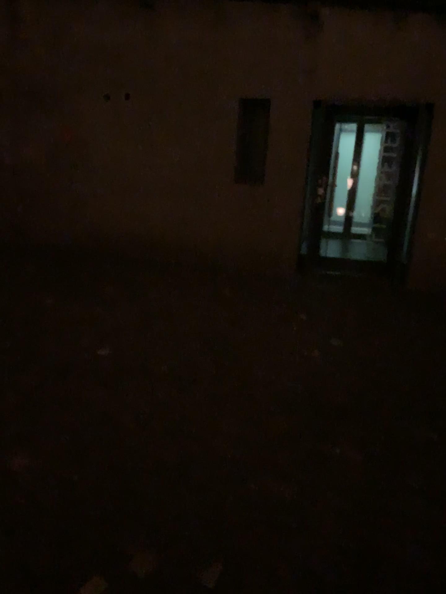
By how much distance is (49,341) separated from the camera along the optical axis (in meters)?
3.54

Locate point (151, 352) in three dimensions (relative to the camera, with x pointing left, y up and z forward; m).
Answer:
(0.49, -0.43, 3.45)

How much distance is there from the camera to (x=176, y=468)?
7.41 feet

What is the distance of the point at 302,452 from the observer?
7.93 ft

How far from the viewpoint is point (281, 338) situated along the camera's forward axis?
12.5ft

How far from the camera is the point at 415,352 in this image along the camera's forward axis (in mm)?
3652

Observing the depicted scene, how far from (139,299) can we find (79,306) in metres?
0.54

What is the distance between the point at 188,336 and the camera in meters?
3.76

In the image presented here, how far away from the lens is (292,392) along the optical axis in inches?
118

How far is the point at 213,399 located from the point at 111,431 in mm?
631

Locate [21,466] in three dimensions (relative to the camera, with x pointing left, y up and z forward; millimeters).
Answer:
(899, -787, 2232)

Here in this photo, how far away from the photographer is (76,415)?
2.65m

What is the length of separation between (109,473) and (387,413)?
156 cm

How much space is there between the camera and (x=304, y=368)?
3.32m

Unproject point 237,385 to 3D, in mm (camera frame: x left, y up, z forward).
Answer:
(-91, -581, 3059)
